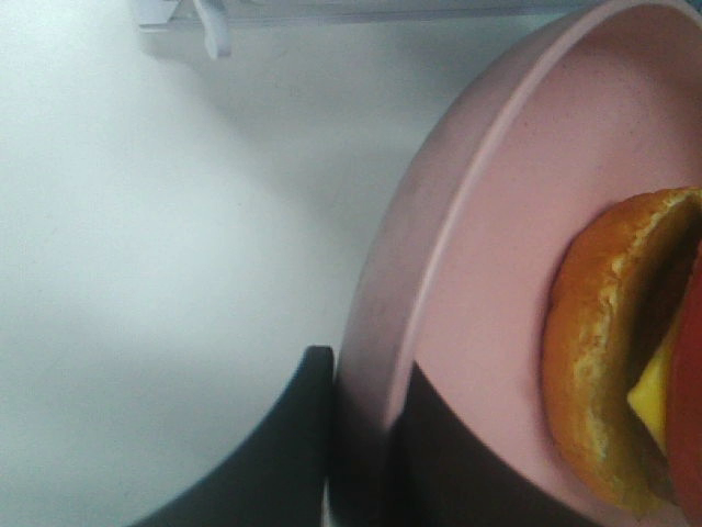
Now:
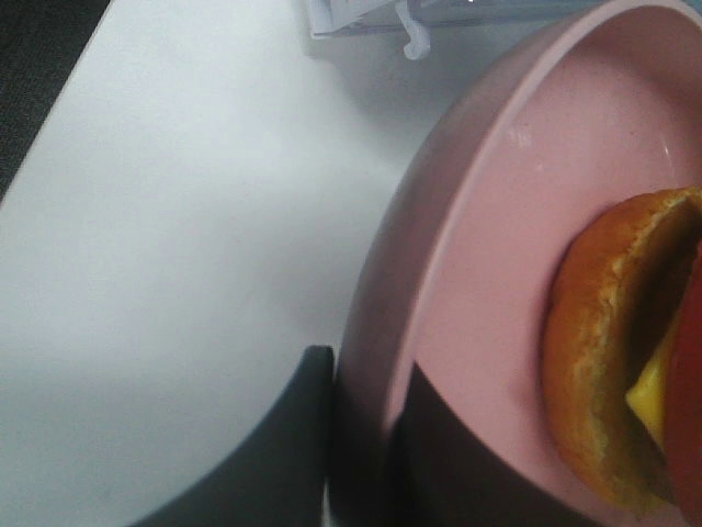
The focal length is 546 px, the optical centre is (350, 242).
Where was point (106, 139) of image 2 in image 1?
out of view
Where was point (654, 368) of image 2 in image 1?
moved
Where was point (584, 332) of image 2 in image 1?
moved
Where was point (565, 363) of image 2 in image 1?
moved
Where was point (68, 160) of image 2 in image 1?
out of view
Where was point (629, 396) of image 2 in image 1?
moved
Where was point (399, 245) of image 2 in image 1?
moved
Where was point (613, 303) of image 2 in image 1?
moved
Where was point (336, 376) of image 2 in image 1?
on the gripper
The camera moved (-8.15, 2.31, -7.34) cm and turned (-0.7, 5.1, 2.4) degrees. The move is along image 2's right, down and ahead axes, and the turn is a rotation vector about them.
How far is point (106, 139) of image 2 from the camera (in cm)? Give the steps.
Match in image 1: out of view, so can't triangulate
Estimated depth ≈ 24.3 cm
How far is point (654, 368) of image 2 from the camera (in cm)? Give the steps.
Match in image 1: it moved, so can't triangulate
Estimated depth ≈ 13.0 cm
